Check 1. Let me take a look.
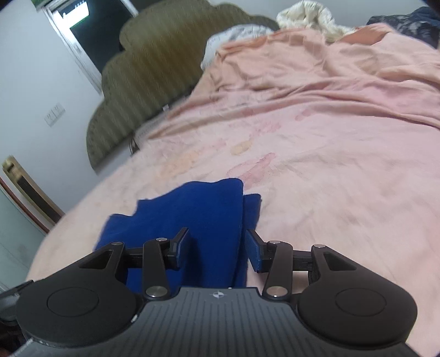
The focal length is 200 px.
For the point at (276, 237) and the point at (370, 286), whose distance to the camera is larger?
point at (276, 237)
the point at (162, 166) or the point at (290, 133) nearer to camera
point at (290, 133)
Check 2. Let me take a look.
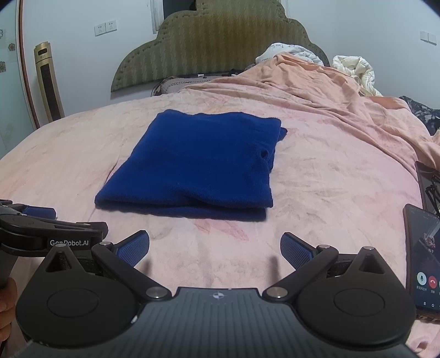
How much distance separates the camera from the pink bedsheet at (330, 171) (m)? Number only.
0.260
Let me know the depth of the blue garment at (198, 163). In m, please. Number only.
0.261
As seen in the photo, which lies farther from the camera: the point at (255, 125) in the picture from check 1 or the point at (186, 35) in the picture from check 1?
point at (186, 35) in the picture from check 1
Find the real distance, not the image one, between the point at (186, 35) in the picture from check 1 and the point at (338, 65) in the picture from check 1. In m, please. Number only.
1.430
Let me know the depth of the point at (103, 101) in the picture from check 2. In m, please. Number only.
1.324
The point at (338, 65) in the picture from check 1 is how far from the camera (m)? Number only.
0.281
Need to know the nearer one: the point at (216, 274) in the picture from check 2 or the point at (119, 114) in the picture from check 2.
point at (216, 274) in the picture from check 2
